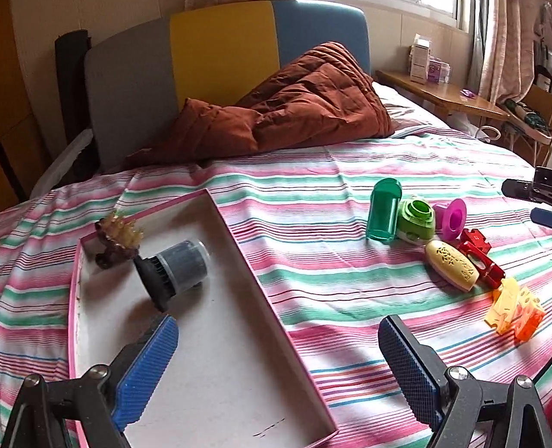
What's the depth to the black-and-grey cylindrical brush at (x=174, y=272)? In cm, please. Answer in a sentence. I'd estimate 21.5 cm.
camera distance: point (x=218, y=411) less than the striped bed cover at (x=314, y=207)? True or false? True
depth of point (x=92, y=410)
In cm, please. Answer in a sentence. It's 4.6 cm away.
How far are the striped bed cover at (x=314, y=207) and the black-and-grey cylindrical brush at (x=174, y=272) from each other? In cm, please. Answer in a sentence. That's roughly 19.9 cm.
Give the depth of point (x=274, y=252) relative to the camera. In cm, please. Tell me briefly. Around 27.2 cm.
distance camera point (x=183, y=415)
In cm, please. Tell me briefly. 15.6 cm, roughly.
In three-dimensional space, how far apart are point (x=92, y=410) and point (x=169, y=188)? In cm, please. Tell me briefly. Roughly 37.5 cm in a straight line.
